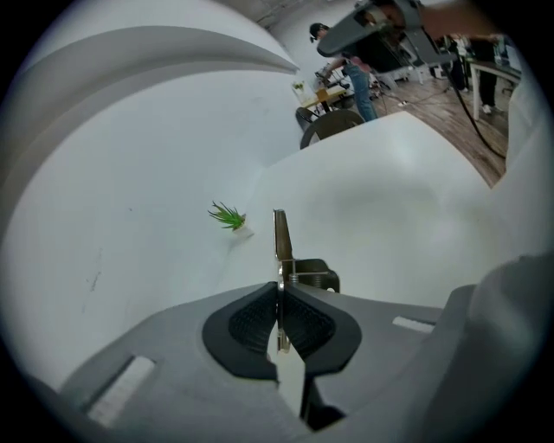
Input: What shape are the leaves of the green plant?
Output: They are long, narrow and pointed.
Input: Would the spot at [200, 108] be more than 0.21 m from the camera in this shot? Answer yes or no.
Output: Yes.
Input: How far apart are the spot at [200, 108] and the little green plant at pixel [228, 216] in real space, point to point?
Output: About 0.449 m.
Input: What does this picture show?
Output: A fisheye view from a gripper shows its dark jaws in front of a white table with a small potted green plant, while people stand in a room in the background.
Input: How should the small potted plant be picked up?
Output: Grip it gently by its white pot rather than by its leaves, and keep it upright.
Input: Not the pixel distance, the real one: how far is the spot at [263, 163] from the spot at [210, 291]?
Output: About 0.571 m.
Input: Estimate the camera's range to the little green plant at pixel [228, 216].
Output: About 0.324 m.
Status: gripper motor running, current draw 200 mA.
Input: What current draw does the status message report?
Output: The reported current draw is 200 mA.
